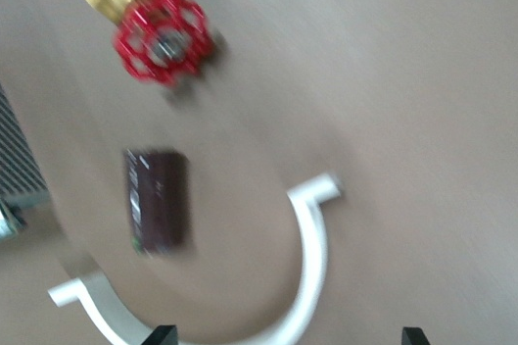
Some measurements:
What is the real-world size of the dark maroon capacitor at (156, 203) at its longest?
It's 6.1 centimeters long.

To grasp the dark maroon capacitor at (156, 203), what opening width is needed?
Close to 3.5 centimeters.

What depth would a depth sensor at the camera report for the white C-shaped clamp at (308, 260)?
About 21.3 centimeters from the camera.

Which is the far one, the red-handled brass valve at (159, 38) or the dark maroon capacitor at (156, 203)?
The dark maroon capacitor is farther.

